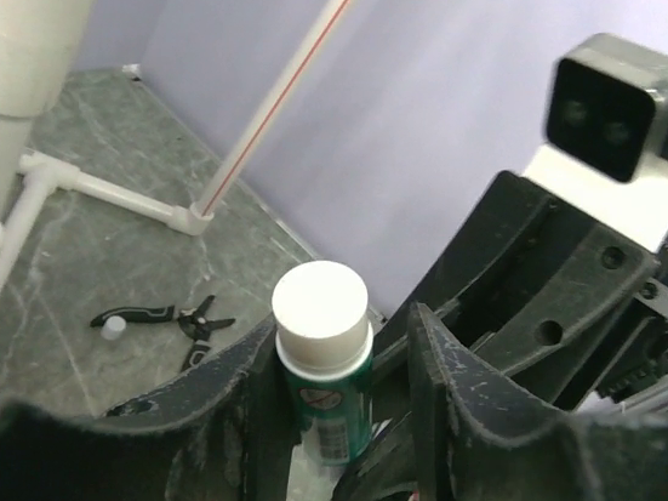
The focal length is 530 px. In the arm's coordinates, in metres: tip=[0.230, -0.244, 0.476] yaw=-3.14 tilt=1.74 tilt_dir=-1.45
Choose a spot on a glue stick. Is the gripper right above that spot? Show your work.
Glue stick: at (320, 295)
Where the gripper would land: below the image
Offset right in the image ≈ -0.026 m
Offset up in the image ≈ -0.033 m, ignoring height (the point only appears above the landing spot because of the viewpoint)
Image right, in the arm's axes = (cos(yaw), sin(yaw)) = (cos(-3.14), sin(-3.14)) = (-1.000, -0.002)
Image up, in the arm's axes = (-sin(yaw), cos(yaw)) = (0.002, -1.000)
Move = offset right * image right + offset up * image up = -0.026 * (-1.000, -0.002) + (-0.033) * (0.002, -1.000) = (0.026, 0.033) m
New position = tip + move = (0.230, -0.244) + (0.026, 0.033) = (0.256, -0.211) m
Length of the move = sqrt(0.026^2 + 0.033^2) = 0.042 m
Lined up (within 0.02 m)? 0.042 >= 0.02, so no
